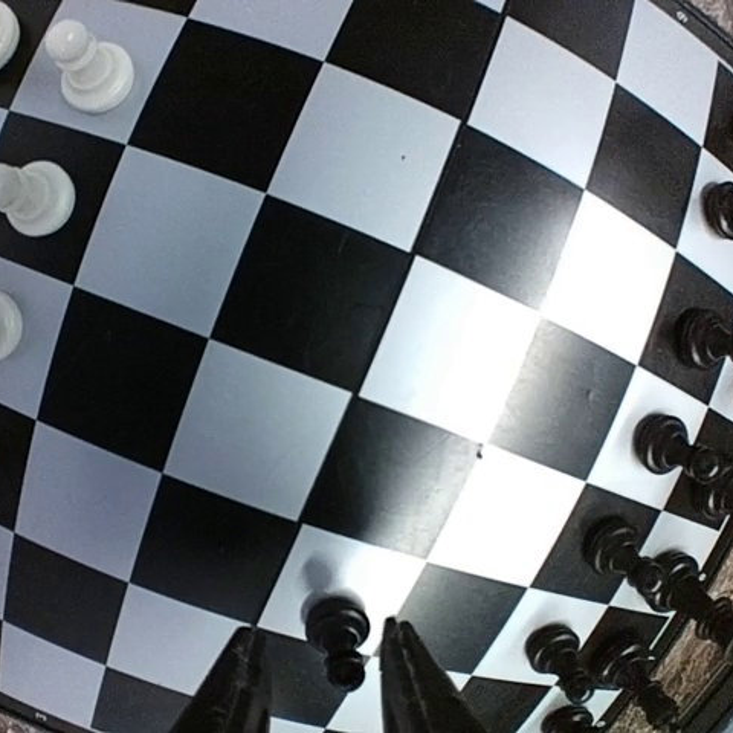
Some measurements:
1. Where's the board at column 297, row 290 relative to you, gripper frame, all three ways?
Left: 0.006 meters, up: 0.059 meters and forward: 0.040 meters.
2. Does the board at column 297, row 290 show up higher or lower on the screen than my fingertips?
Higher.
